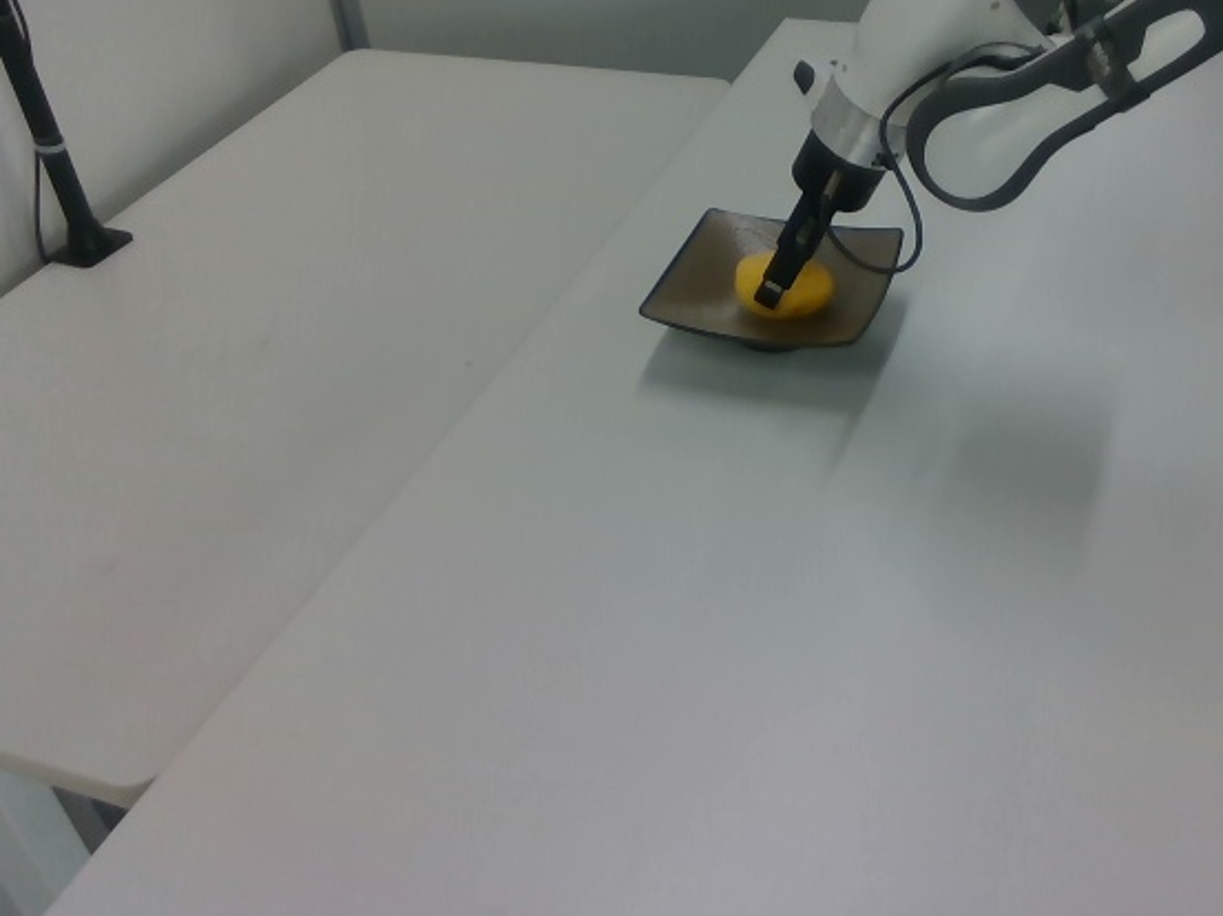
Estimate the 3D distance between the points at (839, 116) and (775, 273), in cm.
15.7
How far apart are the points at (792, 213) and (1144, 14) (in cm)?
37.2
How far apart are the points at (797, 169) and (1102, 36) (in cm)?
31.3
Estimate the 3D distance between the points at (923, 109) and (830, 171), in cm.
15.2
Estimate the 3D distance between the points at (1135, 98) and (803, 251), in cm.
31.9
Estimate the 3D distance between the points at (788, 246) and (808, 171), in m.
0.066
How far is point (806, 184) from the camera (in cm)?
115.5
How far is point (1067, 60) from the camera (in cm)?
93.3
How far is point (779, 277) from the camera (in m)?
1.187
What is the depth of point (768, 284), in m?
1.217
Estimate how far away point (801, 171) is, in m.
1.156
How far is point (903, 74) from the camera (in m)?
1.055
